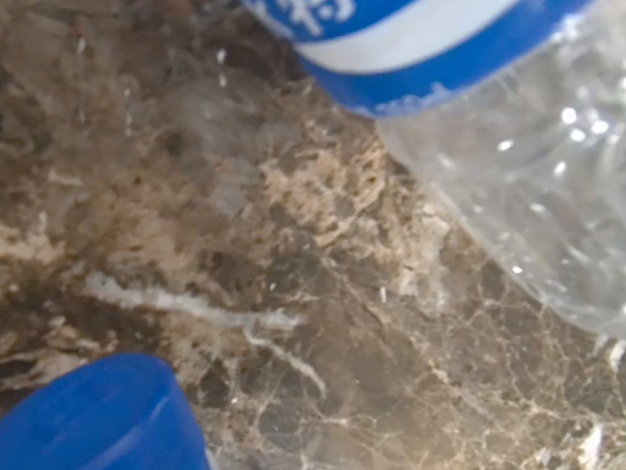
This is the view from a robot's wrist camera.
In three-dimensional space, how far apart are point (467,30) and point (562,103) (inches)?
0.7 in
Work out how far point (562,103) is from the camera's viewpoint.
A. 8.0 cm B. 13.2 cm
A.
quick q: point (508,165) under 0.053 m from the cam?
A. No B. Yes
A.
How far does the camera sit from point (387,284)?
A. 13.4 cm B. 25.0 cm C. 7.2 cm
A.
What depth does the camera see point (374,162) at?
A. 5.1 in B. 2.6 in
A.
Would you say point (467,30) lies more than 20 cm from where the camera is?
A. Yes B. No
B.
